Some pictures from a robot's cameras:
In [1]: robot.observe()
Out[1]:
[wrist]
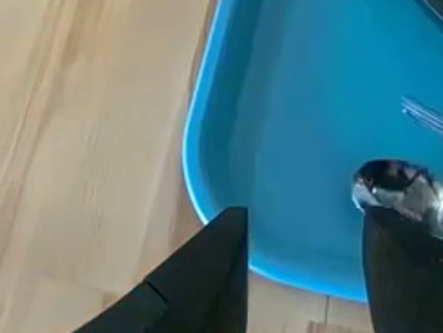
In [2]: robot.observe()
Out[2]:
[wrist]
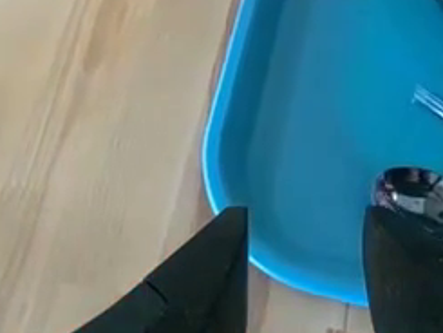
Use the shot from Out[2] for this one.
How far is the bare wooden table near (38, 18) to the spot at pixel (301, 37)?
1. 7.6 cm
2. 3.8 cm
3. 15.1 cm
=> 3
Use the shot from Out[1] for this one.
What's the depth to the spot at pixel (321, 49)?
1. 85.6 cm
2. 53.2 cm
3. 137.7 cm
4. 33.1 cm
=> 4
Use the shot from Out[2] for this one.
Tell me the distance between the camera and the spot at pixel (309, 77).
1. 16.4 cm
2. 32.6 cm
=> 2
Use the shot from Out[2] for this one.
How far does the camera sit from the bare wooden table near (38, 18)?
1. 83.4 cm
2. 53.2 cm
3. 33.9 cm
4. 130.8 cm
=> 3
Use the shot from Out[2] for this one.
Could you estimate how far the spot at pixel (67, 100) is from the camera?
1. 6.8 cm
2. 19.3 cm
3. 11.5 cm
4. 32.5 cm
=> 4
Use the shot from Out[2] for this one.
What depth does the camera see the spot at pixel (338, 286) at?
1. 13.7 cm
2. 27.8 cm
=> 2
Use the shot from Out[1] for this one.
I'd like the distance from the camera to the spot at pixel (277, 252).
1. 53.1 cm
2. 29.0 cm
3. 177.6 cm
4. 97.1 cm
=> 2
